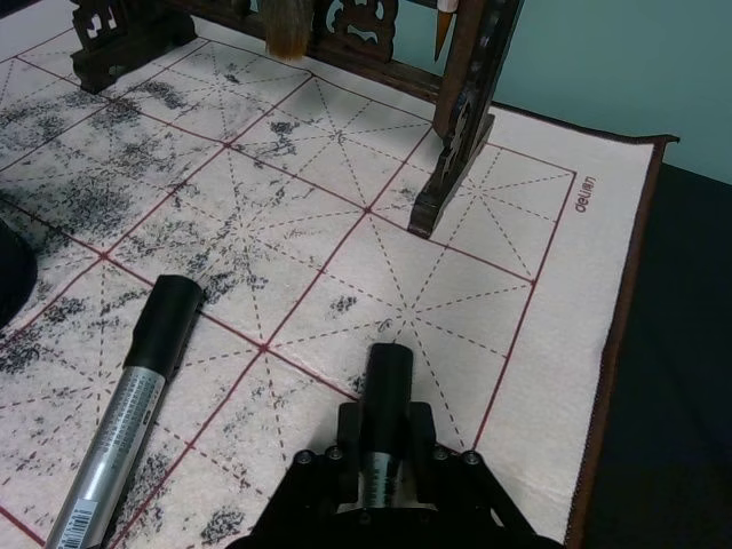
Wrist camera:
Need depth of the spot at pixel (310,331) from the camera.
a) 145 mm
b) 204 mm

b

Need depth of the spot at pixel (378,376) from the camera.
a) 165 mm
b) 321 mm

a

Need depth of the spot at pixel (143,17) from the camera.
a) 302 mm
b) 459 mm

a

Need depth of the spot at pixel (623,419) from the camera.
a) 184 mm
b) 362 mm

a

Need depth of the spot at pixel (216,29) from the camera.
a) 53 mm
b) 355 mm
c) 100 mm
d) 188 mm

b

